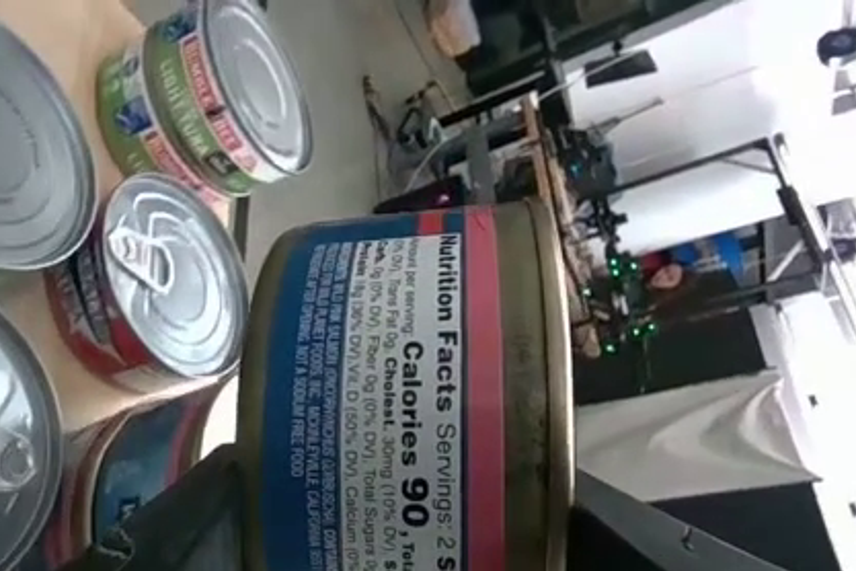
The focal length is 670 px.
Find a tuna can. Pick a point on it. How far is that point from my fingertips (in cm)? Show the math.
Where the fingertips would meet: at (395, 479), depth ~ 10.9 cm
Tuna can: at (407, 450), depth ~ 8.5 cm
Forward = object depth - fingertip depth = 8.5 - 10.9 = -2.4 cm
Right of the fingertips ~ -0.1 cm
Down from the fingertips ~ -0.8 cm
Straight-line distance = sqrt(forward**2 + right**2 + down**2) = sqrt((-2.4)**2 + (-0.1)**2 + (-0.8)**2) = 2.5 cm
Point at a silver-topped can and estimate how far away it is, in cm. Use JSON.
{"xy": [220, 79], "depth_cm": 26.7}
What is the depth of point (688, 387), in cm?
461.3
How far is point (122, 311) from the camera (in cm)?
23.2
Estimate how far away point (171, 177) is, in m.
0.27
